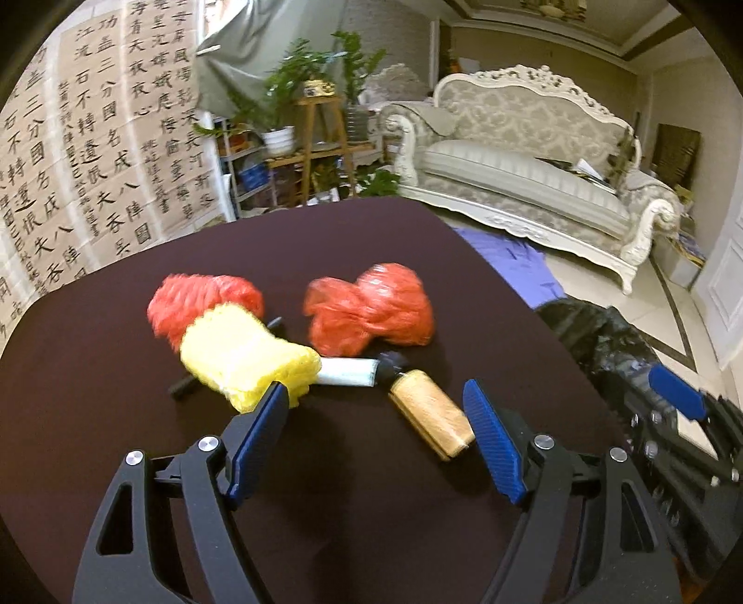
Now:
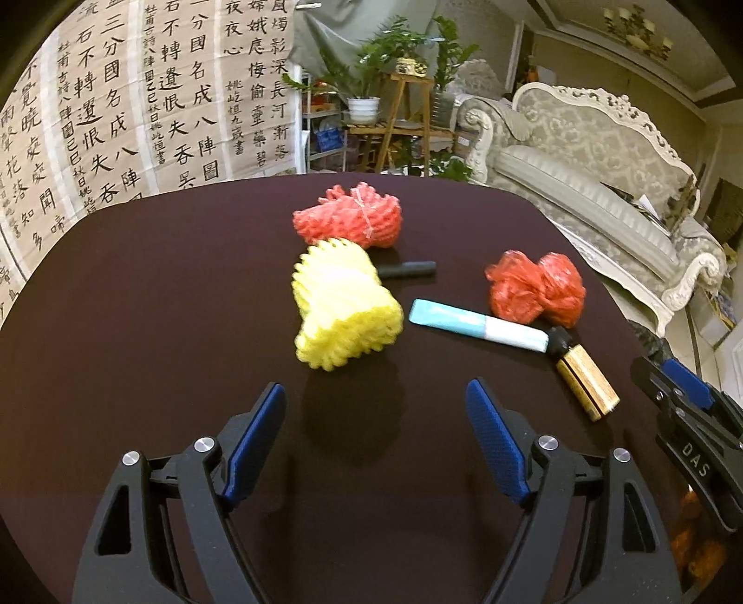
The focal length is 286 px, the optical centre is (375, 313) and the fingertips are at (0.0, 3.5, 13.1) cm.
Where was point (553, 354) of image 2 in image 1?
[383, 387]
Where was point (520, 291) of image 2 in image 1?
[336, 321]
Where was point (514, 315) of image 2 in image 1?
[337, 349]
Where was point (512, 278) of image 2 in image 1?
[325, 309]
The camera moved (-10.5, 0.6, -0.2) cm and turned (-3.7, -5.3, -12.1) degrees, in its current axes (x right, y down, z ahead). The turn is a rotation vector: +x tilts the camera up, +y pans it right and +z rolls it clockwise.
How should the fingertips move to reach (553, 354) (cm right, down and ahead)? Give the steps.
Same point in image 1: (383, 387)
Lens distortion: too large to triangulate
Depth by eye ≈ 15.9 cm
Right of the camera ≈ 11.7 cm
Down from the camera ≈ 2.7 cm
Offset = (right, down, depth) − fingertips = (11.7, 2.7, 15.9) − (0.0, 3.5, 13.1) = (11.7, -0.8, 2.8) cm
Would the fingertips close on that exact spot? no
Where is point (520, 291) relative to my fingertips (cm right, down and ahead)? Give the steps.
Same point in image 1: (336, 321)
Lens distortion: too large to triangulate
Depth by eye ≈ 17.4 cm
Right of the camera ≈ 9.7 cm
Down from the camera ≈ -1.5 cm
Offset = (right, down, depth) − fingertips = (9.7, -1.5, 17.4) − (0.0, 3.5, 13.1) = (9.7, -5.0, 4.3) cm
Would the fingertips close on that exact spot? no
